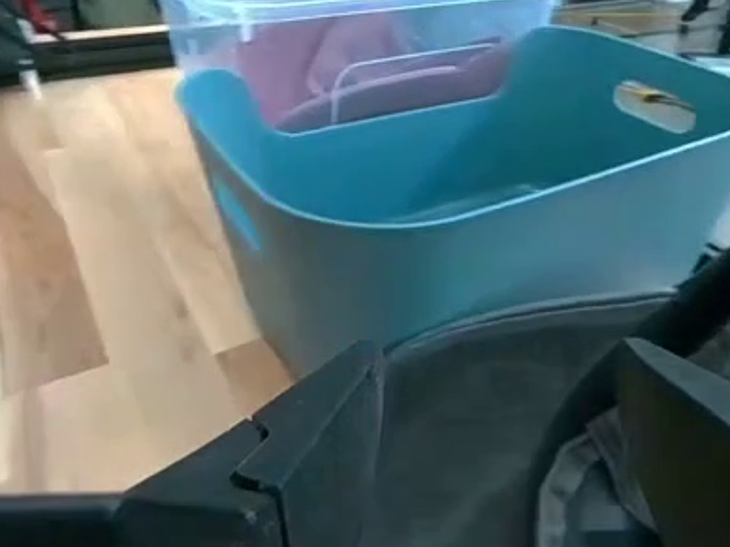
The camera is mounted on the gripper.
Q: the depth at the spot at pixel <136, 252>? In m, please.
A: 0.397m
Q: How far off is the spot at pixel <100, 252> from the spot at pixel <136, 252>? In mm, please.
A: 21mm
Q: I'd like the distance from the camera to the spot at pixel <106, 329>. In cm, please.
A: 33.8cm
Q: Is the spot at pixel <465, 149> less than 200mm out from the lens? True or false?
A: False
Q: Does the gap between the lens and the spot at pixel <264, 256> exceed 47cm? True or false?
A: False
